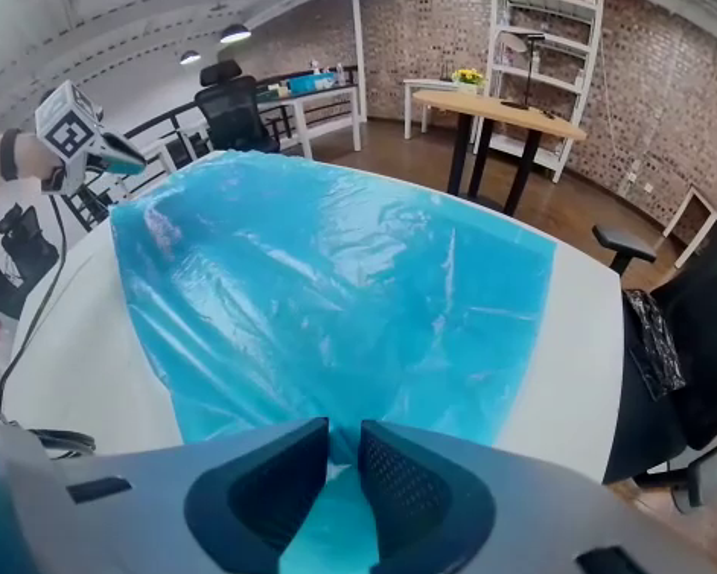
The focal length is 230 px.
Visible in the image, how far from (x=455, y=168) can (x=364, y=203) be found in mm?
1357

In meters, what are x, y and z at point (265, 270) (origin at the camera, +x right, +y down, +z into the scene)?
(-0.067, -0.013, 0.159)

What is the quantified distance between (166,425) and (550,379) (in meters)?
0.239

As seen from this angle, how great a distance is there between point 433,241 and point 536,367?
0.111m

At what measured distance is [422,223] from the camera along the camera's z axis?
17.8cm

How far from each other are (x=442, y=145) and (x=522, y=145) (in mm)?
1004

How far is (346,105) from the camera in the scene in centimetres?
340.5

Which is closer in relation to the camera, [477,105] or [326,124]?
[477,105]

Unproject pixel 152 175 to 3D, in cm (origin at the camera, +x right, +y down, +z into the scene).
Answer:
(-231.4, -131.8, 195.0)

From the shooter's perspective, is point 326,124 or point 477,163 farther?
point 326,124

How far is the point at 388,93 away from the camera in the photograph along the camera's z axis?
3.119 metres

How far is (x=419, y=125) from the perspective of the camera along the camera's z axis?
316.7 centimetres

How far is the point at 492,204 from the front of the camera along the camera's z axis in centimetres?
161.8

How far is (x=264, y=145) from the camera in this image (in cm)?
157.9

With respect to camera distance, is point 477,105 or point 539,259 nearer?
point 539,259

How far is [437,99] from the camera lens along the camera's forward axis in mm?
963

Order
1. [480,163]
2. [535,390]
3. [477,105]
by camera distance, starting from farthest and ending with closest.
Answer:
[480,163]
[477,105]
[535,390]

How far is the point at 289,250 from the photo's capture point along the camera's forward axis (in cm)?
16.9

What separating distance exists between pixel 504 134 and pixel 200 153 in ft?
12.333

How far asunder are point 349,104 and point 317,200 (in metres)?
4.452

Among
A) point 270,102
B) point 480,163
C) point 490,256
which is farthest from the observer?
point 270,102

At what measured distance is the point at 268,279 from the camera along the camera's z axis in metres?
0.155

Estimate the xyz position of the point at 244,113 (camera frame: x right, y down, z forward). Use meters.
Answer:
(-0.926, -1.463, 1.553)
